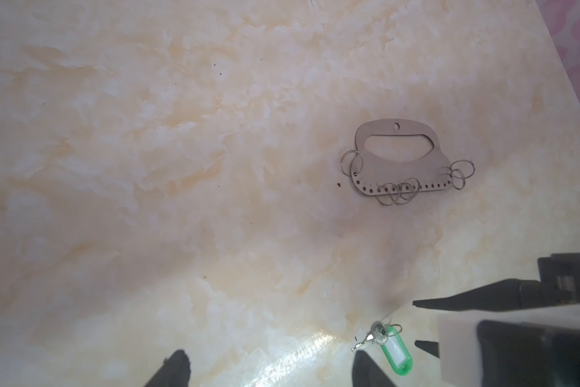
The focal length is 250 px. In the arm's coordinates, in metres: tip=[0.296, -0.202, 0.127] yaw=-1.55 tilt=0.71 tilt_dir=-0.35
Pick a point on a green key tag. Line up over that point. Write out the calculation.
Green key tag: pixel (394, 349)
Where the gripper would land: (221, 315)
Gap right in the picture ≈ 0.173 m
Gap up in the picture ≈ -0.041 m
Picture right, in the arm's axes = (cos(yaw), sin(yaw)) = (cos(-1.55), sin(-1.55)) = (0.021, -1.000)
Picture up, in the arm's axes = (-sin(yaw), cos(yaw)) = (1.000, 0.021)
Move = gap right × picture right + gap up × picture up = 0.173 × (0.021, -1.000) + (-0.041) × (1.000, 0.021) = (-0.037, -0.174) m
Goal = tip + move = (0.296, -0.202) + (-0.037, -0.174) = (0.259, -0.376) m
Length of the move = √((-0.037)² + (-0.174)²) = 0.178 m
Lined up to begin with (within 0.02 m)? 0.178 ≥ 0.02, so no
